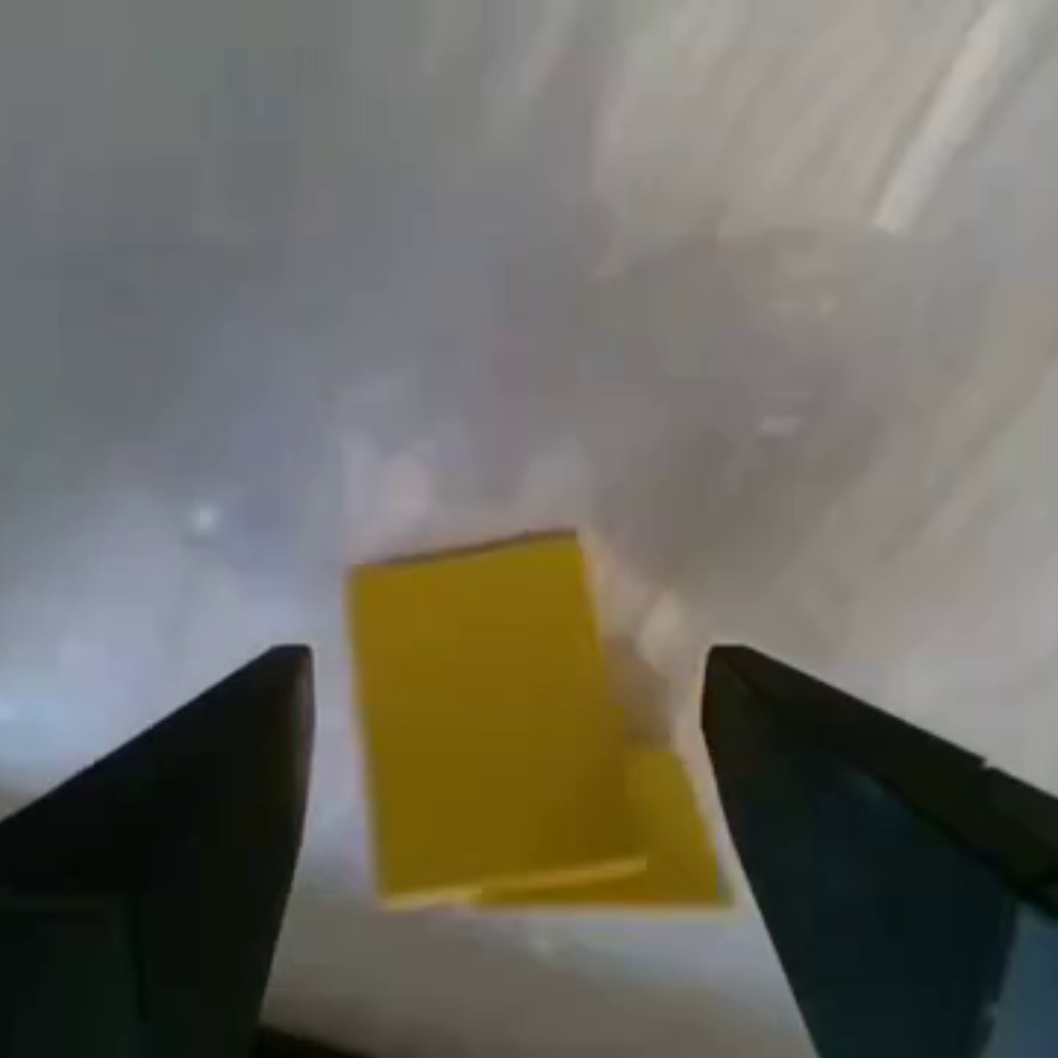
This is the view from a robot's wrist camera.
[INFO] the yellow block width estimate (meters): 0.029
